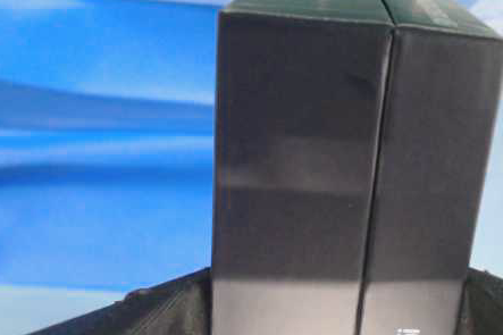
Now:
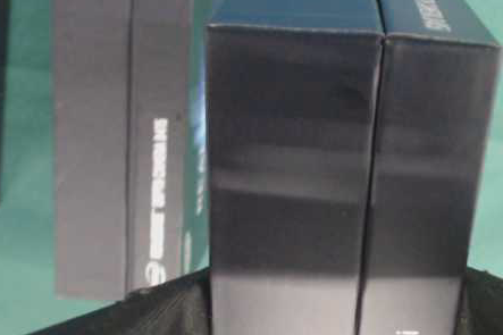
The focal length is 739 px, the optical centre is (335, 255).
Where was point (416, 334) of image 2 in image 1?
moved
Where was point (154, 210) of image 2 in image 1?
out of view
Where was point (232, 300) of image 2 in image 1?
moved
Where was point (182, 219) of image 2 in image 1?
out of view
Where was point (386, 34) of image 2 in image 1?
moved
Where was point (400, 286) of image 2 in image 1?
moved
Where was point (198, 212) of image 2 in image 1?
out of view
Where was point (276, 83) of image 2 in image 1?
moved
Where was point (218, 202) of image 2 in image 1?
moved
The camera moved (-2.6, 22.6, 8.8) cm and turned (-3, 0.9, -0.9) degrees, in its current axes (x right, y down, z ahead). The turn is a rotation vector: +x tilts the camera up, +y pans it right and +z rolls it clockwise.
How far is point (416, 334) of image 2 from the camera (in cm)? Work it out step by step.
Same point in image 1: it moved, so can't triangulate
Estimated depth ≈ 14.1 cm
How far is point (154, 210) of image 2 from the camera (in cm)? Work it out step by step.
Same point in image 1: out of view, so can't triangulate
Estimated depth ≈ 30.9 cm
